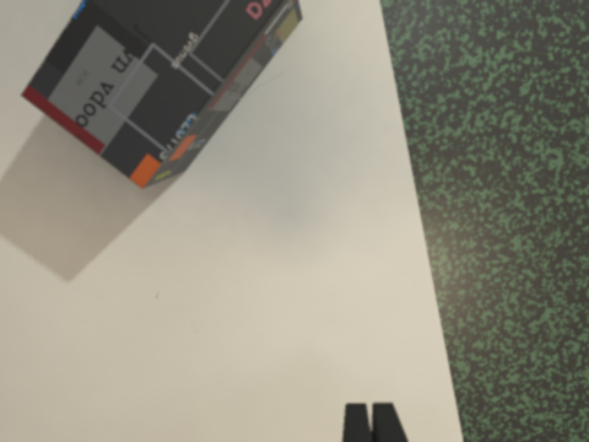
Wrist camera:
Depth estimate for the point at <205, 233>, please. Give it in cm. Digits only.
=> 17.9
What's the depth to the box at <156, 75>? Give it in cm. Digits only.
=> 12.4
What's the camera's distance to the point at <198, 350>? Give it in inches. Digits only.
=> 7.6
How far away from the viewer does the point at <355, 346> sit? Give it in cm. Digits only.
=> 18.7
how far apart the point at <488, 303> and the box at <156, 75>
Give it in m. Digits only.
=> 0.153
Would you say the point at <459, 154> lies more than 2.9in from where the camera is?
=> Yes
